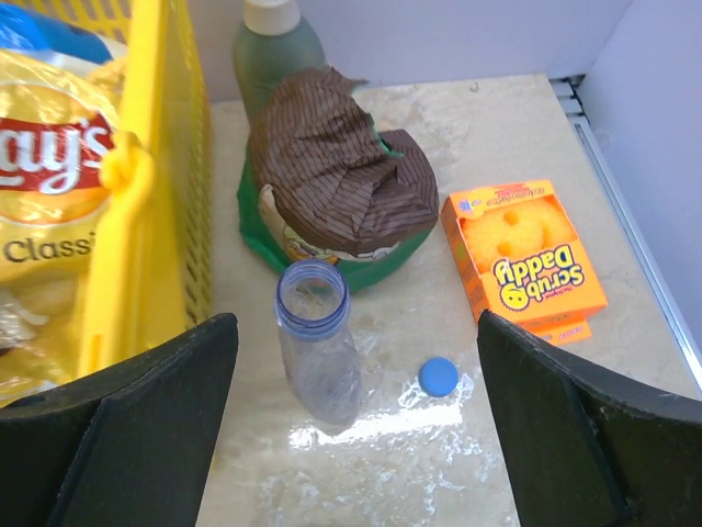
| grip width for the blue cap | 3.4 cm |
| Distance (the blue cap at (439,377), the orange Scrub Daddy box at (527,258)) | 13.1 cm |
